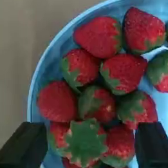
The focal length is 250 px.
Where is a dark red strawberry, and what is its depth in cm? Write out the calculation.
Location: (119, 82)
Edges: (105, 82), (146, 61)
Apparent size = sqrt((146 - 105)**2 + (82 - 61)**2) = 46 px
Real size ~ 3.6 cm
Depth = focal length * real size / apparent size = 250 * 3.6 / 46 = 19.6 cm
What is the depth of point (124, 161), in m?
0.194
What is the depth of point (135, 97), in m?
0.190
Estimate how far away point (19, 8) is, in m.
0.214
